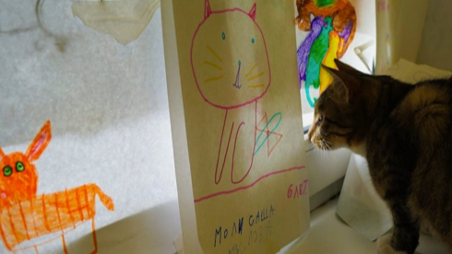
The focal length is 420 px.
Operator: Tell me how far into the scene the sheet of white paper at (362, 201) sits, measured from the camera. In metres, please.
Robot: 0.451
